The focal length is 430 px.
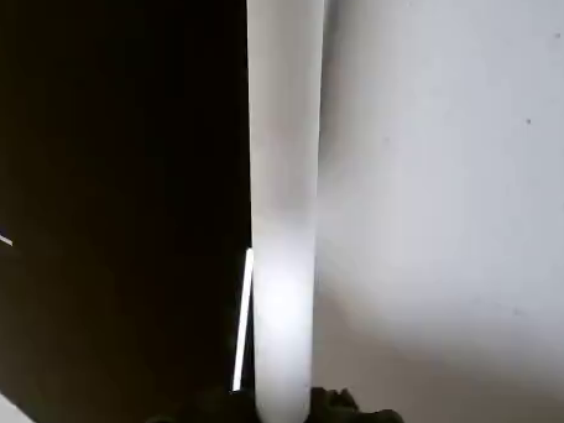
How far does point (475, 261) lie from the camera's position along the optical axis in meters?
0.12

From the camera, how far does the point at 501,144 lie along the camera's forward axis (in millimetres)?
105

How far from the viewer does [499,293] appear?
115mm

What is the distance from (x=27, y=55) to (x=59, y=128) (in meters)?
0.02

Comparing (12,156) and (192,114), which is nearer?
(192,114)

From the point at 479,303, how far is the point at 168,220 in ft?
0.27

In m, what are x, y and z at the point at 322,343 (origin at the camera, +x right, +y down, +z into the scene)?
(0.013, 0.043, 0.143)

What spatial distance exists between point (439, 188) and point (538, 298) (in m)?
0.03

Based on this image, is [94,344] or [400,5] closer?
[400,5]

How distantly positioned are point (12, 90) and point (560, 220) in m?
0.16

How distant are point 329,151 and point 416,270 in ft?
0.13

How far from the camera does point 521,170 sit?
0.10 metres

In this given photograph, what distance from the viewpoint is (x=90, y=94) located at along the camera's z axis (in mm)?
116

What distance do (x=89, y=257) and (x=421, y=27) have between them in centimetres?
11.6

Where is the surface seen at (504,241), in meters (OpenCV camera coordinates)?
(0.051, 0.007, 0.111)

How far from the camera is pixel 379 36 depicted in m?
0.11

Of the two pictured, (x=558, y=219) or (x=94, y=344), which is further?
(x=94, y=344)

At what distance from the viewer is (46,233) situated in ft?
0.48

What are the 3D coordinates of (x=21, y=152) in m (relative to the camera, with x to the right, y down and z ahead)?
(-0.092, -0.021, 0.140)

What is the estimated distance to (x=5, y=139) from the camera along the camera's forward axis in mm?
143

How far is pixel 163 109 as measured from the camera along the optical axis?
105mm
